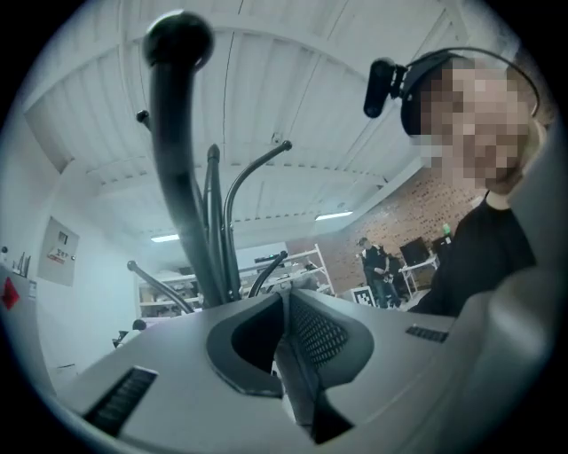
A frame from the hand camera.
The camera sees the spot at x=358, y=223 at a depth of 3.69 meters.
The camera sees the spot at x=161, y=254 at a depth of 2.60 meters.
The camera sees the spot at x=385, y=183 at a depth of 2.82 meters.
